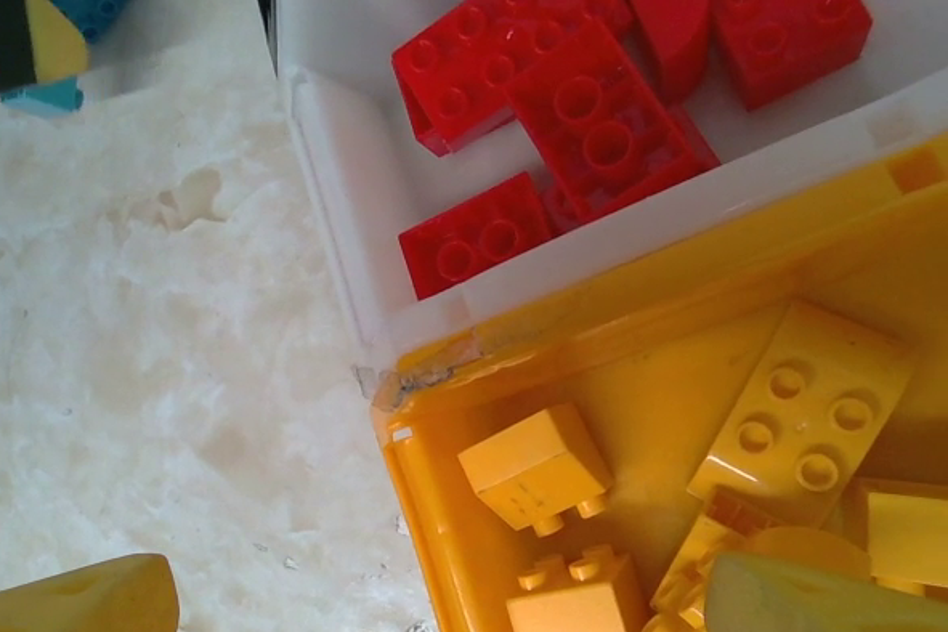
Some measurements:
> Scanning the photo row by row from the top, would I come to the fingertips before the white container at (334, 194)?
no
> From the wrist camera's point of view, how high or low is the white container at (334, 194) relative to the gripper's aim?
up by 1.1 in
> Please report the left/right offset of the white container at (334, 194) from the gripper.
left by 1.3 in
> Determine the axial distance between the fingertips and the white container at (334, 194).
about 5.4 in
